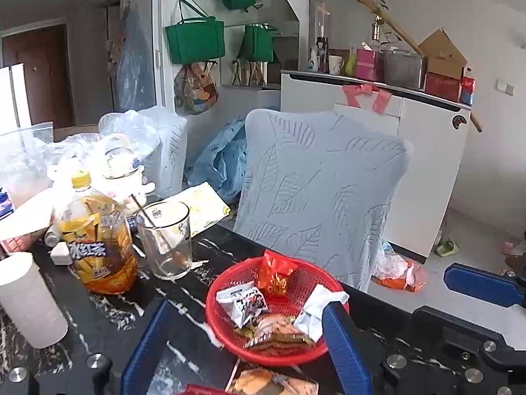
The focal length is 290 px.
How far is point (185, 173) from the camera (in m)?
2.014
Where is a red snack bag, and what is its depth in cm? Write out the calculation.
Location: (277, 267)
Edges: (269, 296), (281, 255)
Size in the image = √((281 − 269)² + (296 − 255)²) = 43 px
Actual size ≈ 6.1 cm
Distance from the camera = focal length × actual size ÷ size in the image = 290 × 6.1 ÷ 43 = 41.1 cm
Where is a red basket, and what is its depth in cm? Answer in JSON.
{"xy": [300, 284], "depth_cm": 41.1}
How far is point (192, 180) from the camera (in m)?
1.872
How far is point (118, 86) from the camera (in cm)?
187.1
